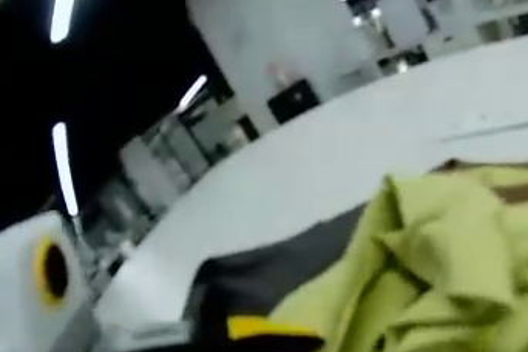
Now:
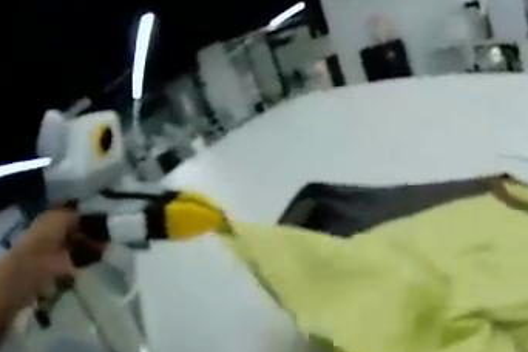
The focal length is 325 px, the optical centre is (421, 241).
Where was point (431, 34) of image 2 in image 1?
[332, 63]
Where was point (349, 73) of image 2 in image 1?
[261, 125]
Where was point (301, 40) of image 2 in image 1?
[213, 112]
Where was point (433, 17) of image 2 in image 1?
[330, 45]
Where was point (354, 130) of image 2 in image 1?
[264, 179]
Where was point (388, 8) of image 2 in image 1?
[284, 50]
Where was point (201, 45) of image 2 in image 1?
[120, 144]
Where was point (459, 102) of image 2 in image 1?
[373, 109]
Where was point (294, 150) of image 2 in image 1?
[208, 224]
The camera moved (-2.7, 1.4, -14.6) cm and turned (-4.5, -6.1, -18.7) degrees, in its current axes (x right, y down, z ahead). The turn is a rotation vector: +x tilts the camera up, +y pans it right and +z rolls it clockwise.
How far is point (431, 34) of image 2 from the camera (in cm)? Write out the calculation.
Match in image 1: (332, 63)
Lens distortion: too large to triangulate
Depth by eye ≈ 254.8 cm
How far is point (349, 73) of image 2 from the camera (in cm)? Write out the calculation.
Match in image 1: (261, 125)
Lens distortion: too large to triangulate
Depth by eye ≈ 297.2 cm
